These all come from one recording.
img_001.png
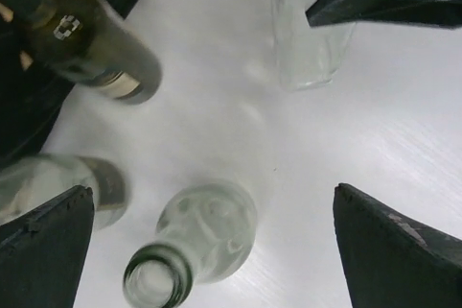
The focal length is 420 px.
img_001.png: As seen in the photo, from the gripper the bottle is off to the left.
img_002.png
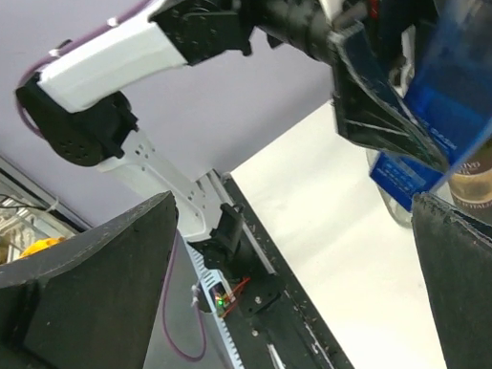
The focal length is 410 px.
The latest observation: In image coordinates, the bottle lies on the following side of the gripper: right.
